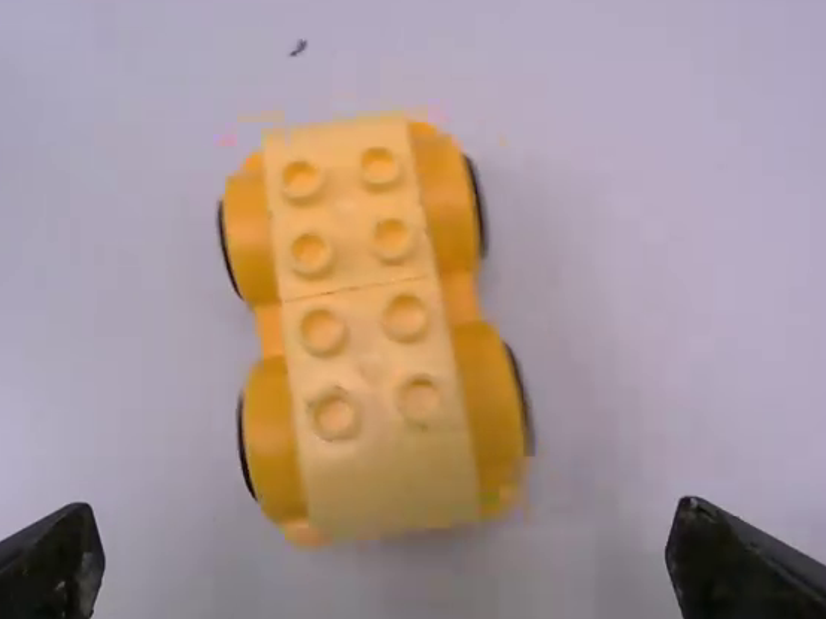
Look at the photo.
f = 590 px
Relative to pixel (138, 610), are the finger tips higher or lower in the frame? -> In the frame, the finger tips appear higher than pixel (138, 610).
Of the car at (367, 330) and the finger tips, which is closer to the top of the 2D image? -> The car at (367, 330) is nearer the top of the 2D image than the finger tips.
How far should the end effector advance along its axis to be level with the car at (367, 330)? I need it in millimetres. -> 29 millimetres more.
